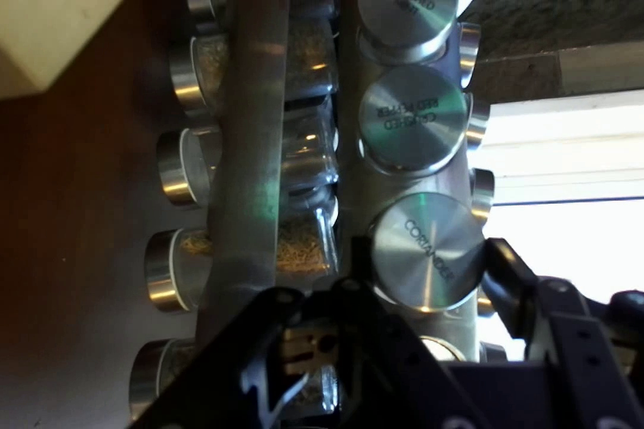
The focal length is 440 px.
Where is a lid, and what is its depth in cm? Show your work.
Location: (429, 236)
Edge pixels: (425, 311), (430, 193)
Apparent size = √((430 − 425)² + (311 − 193)²) = 118 px
Real size ≈ 4.2 cm
Distance from the camera = focal length × real size ÷ apparent size = 440 × 4.2 ÷ 118 = 15.7 cm
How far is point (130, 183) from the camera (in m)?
0.279
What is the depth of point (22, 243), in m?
0.210
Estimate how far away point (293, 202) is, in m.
0.196
